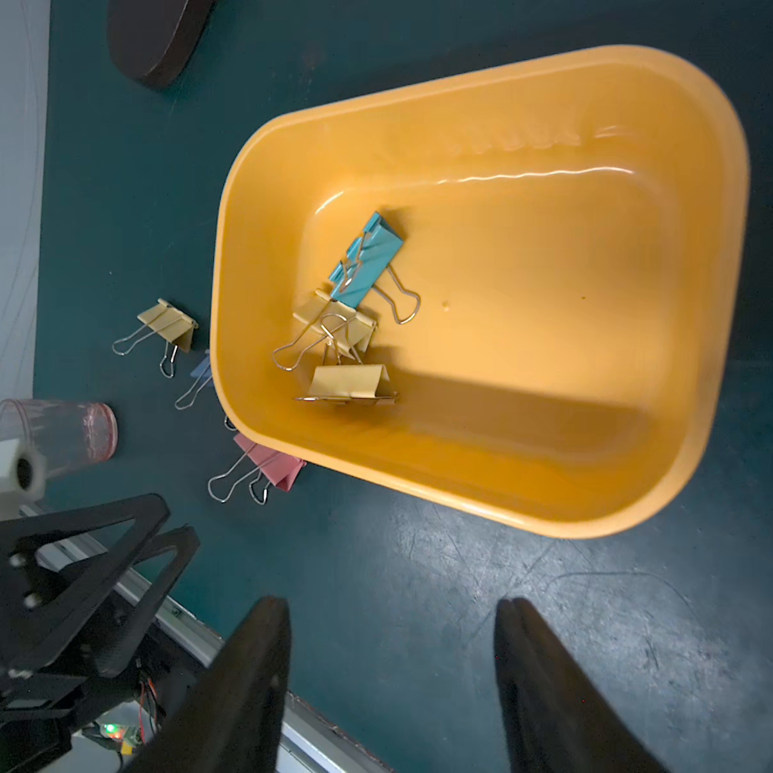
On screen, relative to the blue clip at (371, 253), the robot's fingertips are lower.
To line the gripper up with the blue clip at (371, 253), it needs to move 0.3 in to the left.
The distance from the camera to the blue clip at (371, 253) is 10.1 in.
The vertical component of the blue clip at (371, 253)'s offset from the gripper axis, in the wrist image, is 1.4 in up.
